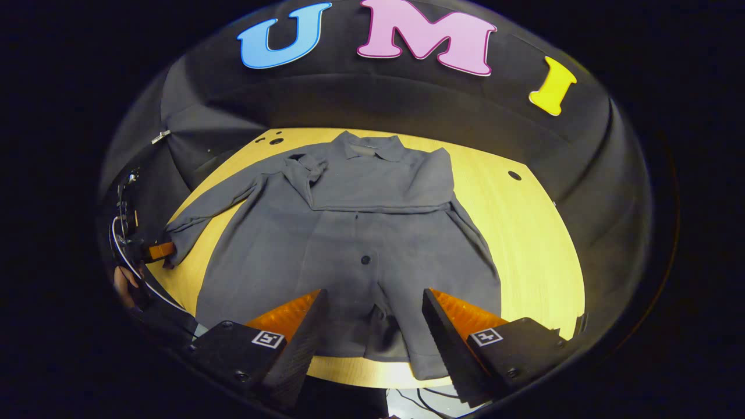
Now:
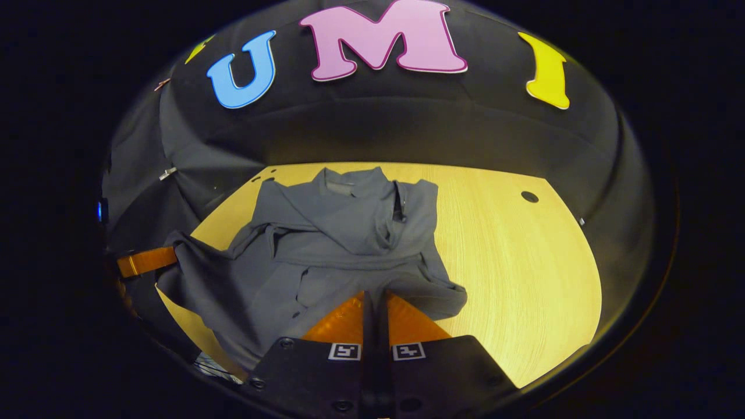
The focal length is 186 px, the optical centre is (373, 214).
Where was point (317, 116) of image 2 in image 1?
[347, 85]
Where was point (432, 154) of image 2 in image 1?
[439, 132]
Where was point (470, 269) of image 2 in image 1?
[482, 217]
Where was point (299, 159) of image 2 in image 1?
[306, 124]
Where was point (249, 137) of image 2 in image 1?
[263, 98]
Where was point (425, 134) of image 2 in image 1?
[439, 115]
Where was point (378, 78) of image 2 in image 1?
[416, 65]
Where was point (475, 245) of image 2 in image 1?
[481, 203]
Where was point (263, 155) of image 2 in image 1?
[268, 118]
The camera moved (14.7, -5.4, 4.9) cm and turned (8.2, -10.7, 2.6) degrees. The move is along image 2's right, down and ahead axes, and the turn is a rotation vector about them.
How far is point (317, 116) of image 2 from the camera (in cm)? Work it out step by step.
Match in image 1: (347, 85)
Lens distortion: too large to triangulate
Depth by eye ≈ 43.9 cm
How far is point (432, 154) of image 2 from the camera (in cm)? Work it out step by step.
Match in image 1: (439, 132)
Lens distortion: too large to triangulate
Depth by eye ≈ 50.2 cm
